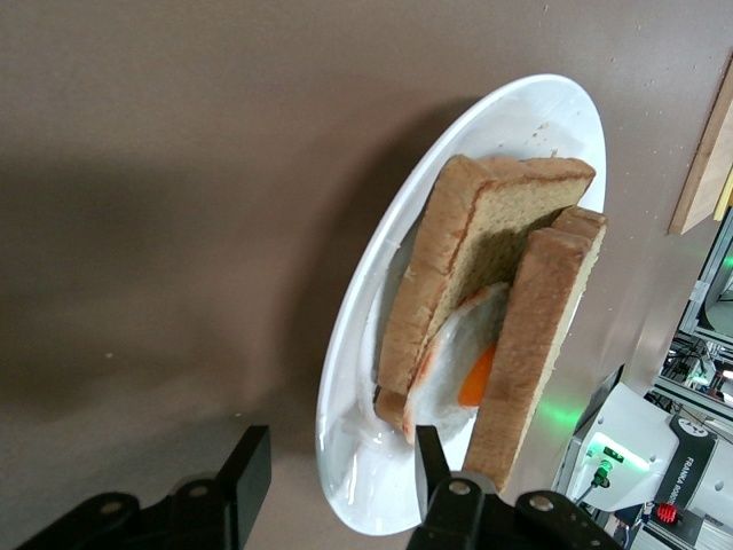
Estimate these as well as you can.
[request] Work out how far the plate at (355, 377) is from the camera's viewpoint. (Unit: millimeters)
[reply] 157
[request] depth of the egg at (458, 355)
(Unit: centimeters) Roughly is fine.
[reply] 18
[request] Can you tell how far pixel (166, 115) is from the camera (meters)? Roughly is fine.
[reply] 0.11
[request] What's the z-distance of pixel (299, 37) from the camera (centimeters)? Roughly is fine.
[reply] 13
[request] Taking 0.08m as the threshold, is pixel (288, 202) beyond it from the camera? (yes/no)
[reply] yes
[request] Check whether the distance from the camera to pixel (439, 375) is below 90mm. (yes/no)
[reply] no
